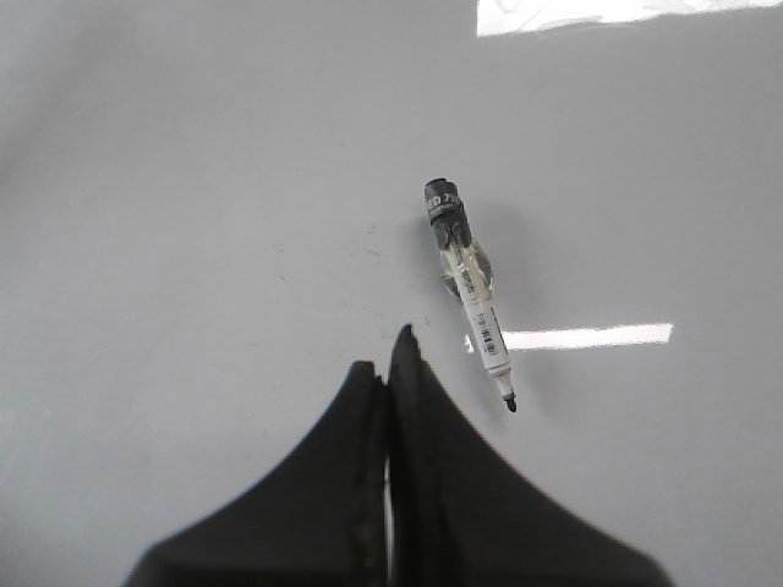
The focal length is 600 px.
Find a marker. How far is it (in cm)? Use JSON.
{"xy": [471, 287], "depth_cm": 33.4}
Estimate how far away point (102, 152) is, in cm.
39.2
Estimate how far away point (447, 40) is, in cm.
39.3
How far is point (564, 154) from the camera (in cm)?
37.2
